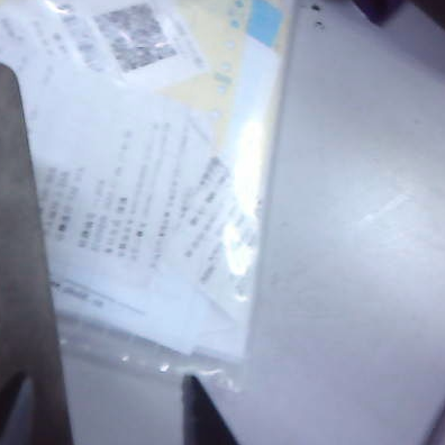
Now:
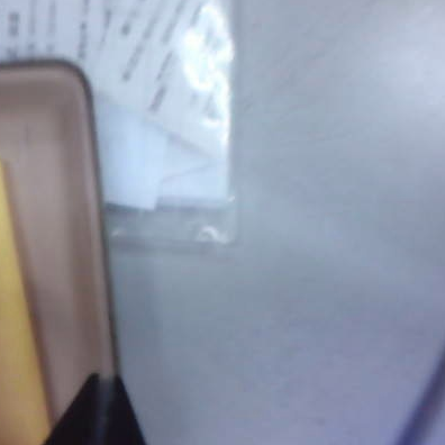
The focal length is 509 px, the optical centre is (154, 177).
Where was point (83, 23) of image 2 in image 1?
[167, 212]
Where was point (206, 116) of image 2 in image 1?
[237, 292]
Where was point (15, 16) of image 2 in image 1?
[124, 200]
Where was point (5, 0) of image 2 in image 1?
[119, 188]
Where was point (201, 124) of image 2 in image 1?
[233, 297]
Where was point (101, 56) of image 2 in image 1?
[175, 237]
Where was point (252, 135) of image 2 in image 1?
[266, 311]
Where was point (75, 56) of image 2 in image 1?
[157, 234]
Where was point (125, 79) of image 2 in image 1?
[188, 255]
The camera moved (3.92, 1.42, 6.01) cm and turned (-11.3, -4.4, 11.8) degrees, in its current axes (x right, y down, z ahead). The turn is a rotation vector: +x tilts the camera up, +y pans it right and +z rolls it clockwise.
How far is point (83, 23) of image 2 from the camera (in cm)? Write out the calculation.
In image 1: (167, 212)
Lens distortion: small
Corrected for the turn = (167, 212) rotated by (11.3, 4.4, -11.8) degrees = (203, 104)
Parallax in x = 203 - 83 = 120 px
Pixels from centre = 203 - 154 = 49 px
Depth = (focal length · move right - pixels from centre · move ahead) / parallax = (509 · 3.92 - 49 · 6.01) / 120 = (1995.28 - 294.49) / 120 = 1700.79 / 120 = 14.2 cm
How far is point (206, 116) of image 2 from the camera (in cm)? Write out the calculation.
In image 1: (237, 292)
Lens distortion: small
Corrected for the turn = (237, 292) rotated by (11.3, 4.4, -11.8) degrees = (287, 168)
Parallax in x = 287 - 206 = 81 px
Pixels from centre = 287 - 154 = 133 px
Depth = (focal length · move right - pixels from centre · move ahead) / parallax = (509 · 3.92 - 133 · 6.01) / 81 = (1995.28 - 799.33) / 81 = 1195.95 / 81 = 14.8 cm
